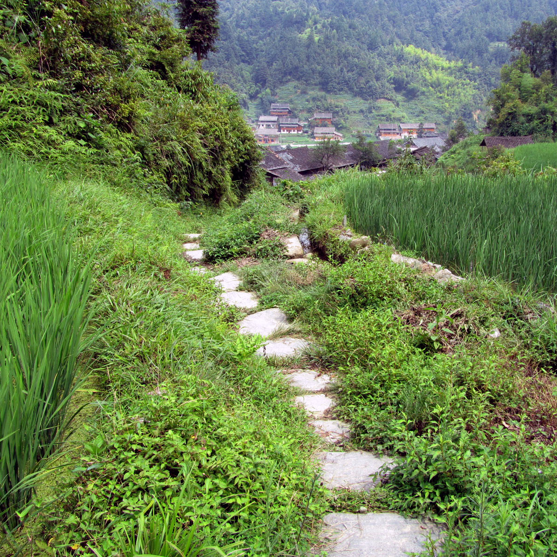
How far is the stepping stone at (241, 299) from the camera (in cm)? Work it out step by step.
Edges: (220, 298), (257, 300)
Physical span ≈ 33.0 cm
Span in pixels = √((257 − 220)² + (300 − 298)²) = 37 px
Focal length ≈ 430 px
Distance = focal length × physical span / span in pixels = 430 × 33.0 / 37 = 383.5 cm
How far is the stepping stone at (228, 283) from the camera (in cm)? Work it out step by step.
Edges: (213, 279), (240, 279)
Physical span ≈ 27.2 cm
Span in pixels = 240 − 213 = 27 px
Distance = focal length × physical span / span in pixels = 430 × 27.2 / 27 = 433.2 cm
